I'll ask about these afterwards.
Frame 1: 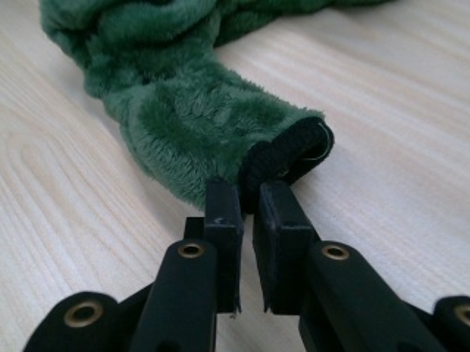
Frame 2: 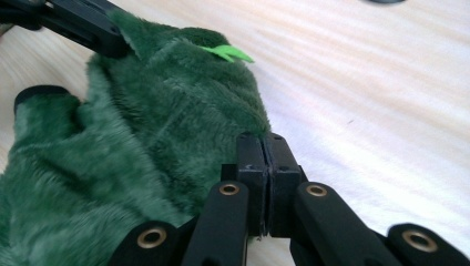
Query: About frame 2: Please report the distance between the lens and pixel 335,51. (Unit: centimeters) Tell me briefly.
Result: 18.3 cm, roughly.
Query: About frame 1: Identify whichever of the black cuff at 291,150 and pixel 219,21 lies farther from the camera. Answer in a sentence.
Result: It's pixel 219,21.
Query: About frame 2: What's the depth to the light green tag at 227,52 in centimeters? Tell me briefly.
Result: Looks like 13.2 cm.
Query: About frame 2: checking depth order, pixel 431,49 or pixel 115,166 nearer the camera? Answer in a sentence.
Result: That's pixel 115,166.
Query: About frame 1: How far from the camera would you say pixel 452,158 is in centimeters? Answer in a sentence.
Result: I'd say 13.7 cm.
